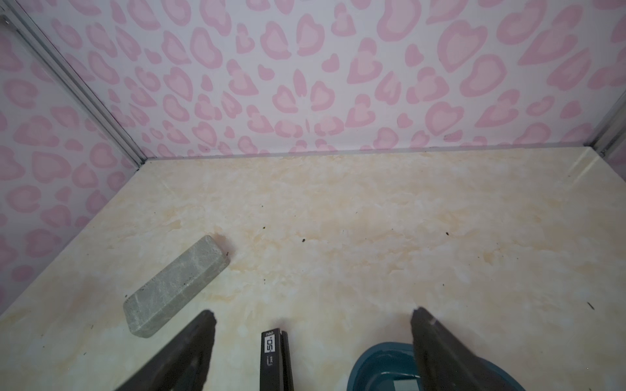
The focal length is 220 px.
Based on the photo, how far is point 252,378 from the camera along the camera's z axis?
28.8 cm

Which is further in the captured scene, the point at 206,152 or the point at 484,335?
the point at 206,152

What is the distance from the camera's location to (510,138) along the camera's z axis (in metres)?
0.481

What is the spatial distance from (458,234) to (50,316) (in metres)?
0.738

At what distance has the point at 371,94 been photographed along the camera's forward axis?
47.2 cm

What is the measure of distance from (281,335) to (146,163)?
68.2cm

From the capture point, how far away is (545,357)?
0.819 feet

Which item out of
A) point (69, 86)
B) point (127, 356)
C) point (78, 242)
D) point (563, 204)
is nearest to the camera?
point (127, 356)

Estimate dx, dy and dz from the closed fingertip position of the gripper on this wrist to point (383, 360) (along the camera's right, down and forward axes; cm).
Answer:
(8.2, 12.1, 15.0)

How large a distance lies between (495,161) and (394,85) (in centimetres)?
25.1

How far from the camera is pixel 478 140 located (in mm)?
499

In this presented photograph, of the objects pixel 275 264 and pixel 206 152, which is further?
pixel 206 152

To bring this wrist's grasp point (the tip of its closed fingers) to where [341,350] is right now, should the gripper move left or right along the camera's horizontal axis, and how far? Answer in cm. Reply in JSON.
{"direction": "right", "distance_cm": 4.1}

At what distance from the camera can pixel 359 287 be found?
0.336m

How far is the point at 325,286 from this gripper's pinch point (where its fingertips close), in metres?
0.267

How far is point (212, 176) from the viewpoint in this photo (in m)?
0.588

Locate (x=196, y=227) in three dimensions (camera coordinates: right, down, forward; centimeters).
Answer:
(-25.2, 6.5, 48.0)

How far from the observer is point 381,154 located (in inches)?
20.43

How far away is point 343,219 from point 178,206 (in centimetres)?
40.3

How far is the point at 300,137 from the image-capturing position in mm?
583

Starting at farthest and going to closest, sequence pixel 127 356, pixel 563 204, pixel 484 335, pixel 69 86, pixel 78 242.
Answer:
1. pixel 69 86
2. pixel 78 242
3. pixel 563 204
4. pixel 127 356
5. pixel 484 335

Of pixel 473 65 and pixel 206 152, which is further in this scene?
pixel 206 152

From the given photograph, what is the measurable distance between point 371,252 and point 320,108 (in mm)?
327

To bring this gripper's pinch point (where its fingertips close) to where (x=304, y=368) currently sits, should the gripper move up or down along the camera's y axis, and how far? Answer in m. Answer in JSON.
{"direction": "down", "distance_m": 0.160}

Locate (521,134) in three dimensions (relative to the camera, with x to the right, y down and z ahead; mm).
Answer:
(453, -124, 471)

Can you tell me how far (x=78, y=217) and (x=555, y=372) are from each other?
99.0 centimetres

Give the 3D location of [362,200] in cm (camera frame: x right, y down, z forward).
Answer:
(10.4, 1.0, 44.2)
